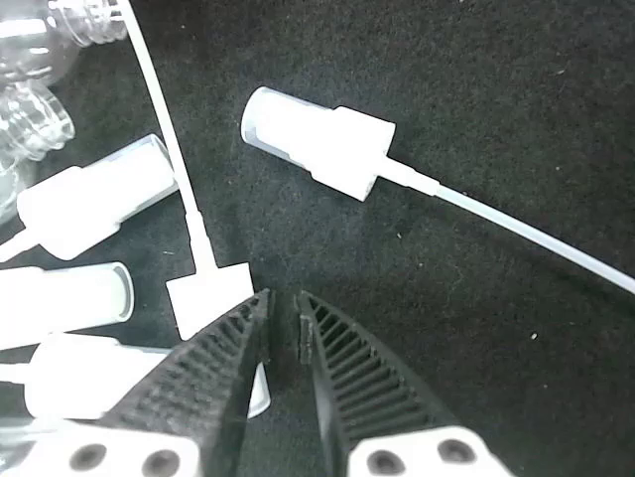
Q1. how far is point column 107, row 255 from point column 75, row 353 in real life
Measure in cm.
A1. Around 3.0 centimeters, point to point.

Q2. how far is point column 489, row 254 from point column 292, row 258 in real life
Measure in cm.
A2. Around 5.8 centimeters, point to point.

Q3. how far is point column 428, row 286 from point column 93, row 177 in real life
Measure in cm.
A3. Around 10.1 centimeters, point to point.

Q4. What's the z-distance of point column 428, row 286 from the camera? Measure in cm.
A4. About 13.2 centimeters from the camera.

